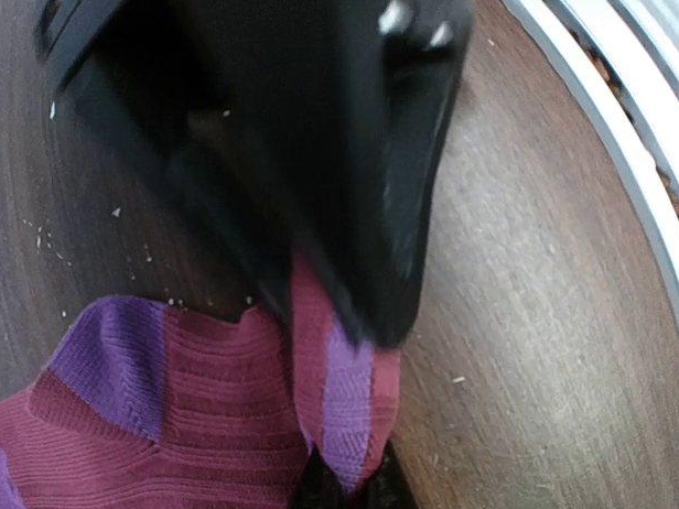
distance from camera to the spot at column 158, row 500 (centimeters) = 10
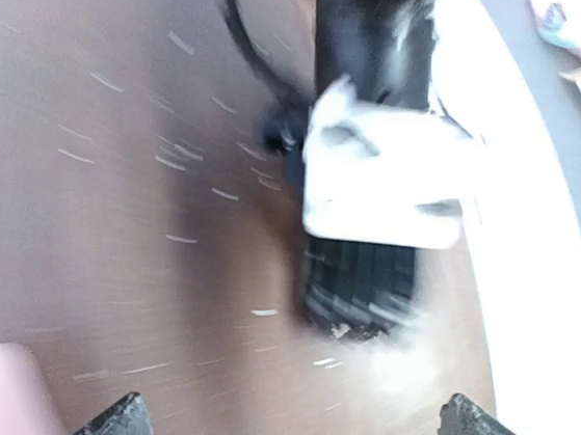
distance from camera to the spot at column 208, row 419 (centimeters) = 21
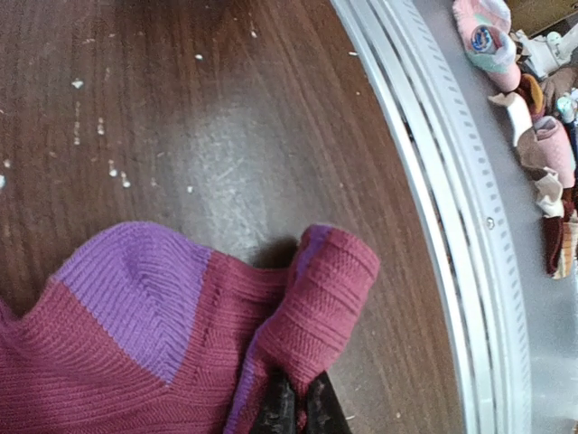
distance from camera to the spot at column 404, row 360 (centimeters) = 14
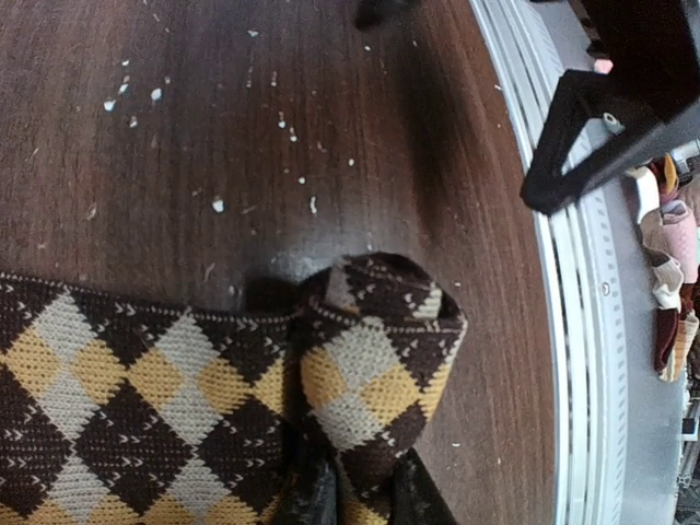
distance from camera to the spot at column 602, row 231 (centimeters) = 24
